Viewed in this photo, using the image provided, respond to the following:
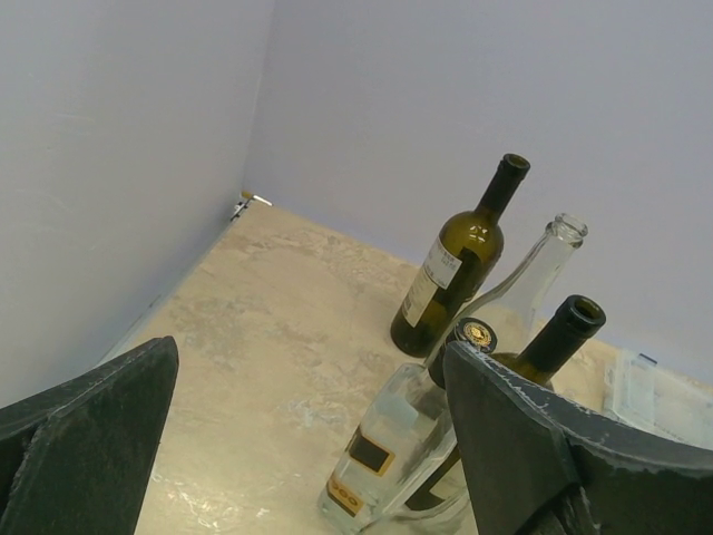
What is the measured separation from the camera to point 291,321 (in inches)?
25.30

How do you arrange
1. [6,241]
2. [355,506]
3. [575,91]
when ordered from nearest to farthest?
[6,241]
[355,506]
[575,91]

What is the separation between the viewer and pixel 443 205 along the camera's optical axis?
2.457 feet

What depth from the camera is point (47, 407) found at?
8.7 cm

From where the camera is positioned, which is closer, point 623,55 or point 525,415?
point 525,415

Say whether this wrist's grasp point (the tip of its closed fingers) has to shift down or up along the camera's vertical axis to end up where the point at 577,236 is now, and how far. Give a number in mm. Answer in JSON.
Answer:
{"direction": "up", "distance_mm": 51}

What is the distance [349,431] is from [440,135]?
42.2 centimetres

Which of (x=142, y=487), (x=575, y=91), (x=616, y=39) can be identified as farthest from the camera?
(x=575, y=91)

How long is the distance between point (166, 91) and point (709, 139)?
0.644m

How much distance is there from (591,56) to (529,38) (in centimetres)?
7.6

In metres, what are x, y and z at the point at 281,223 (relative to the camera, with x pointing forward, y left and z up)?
(0.787, 0.125, 0.072)

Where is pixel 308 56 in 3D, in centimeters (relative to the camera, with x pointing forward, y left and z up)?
(67.4, 6.9, 29.7)

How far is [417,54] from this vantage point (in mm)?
638

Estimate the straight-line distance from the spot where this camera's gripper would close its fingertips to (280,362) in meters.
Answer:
0.458

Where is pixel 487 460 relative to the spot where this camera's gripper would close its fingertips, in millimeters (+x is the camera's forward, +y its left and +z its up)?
(-39, -44, -18)

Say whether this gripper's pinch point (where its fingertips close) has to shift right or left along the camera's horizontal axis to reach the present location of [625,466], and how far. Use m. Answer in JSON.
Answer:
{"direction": "right", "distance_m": 0.047}

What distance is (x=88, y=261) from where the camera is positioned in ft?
1.551

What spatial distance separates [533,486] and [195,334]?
548 millimetres

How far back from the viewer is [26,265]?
0.389 metres

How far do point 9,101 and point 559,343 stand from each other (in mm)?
420

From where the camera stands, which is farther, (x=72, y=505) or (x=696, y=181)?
(x=696, y=181)

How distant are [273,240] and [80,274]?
32.6cm

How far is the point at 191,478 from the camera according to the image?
0.459 metres

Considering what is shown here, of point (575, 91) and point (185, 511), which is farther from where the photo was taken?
point (575, 91)

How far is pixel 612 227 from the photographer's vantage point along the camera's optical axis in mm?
703

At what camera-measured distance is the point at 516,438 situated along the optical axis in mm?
92

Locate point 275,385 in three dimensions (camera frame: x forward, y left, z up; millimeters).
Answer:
(564, 96, -139)
